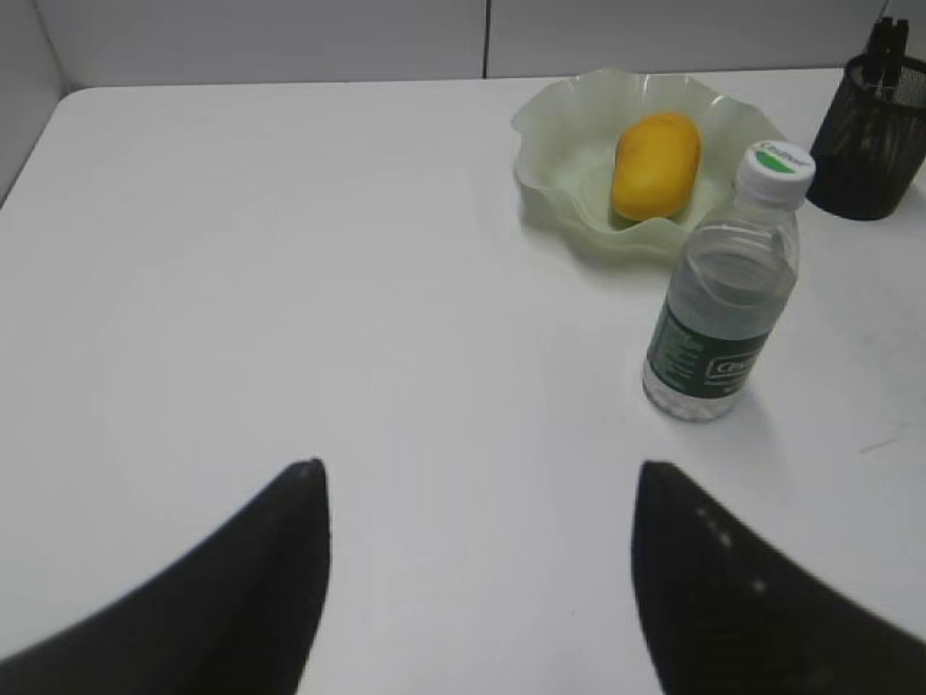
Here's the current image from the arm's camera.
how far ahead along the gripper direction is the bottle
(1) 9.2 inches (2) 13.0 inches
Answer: (1)
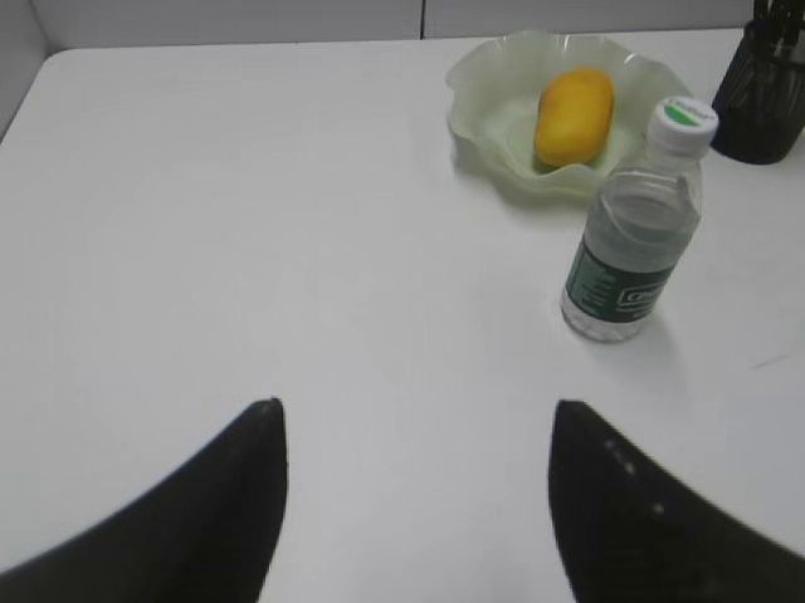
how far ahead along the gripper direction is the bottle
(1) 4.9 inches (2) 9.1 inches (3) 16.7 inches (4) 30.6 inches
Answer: (2)
